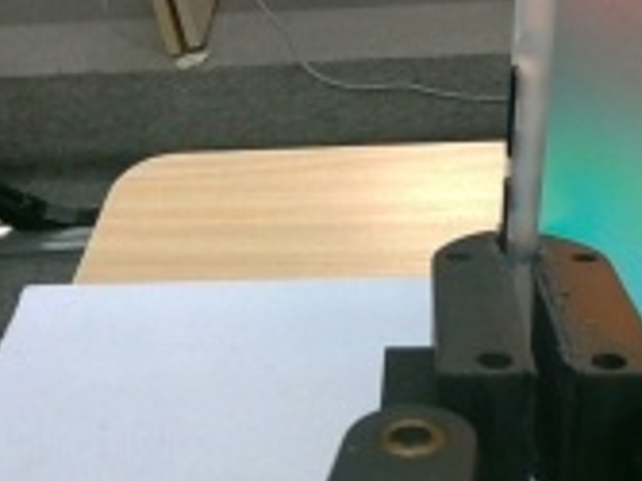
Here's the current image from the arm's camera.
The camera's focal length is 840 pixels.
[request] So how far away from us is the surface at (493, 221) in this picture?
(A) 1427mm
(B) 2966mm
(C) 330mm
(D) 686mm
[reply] C
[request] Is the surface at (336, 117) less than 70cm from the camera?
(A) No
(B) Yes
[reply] A
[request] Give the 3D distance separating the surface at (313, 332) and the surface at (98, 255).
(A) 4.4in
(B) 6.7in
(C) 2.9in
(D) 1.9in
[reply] A
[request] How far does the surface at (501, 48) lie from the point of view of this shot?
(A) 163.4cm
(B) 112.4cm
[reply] A
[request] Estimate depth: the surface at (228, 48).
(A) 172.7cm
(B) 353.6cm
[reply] A
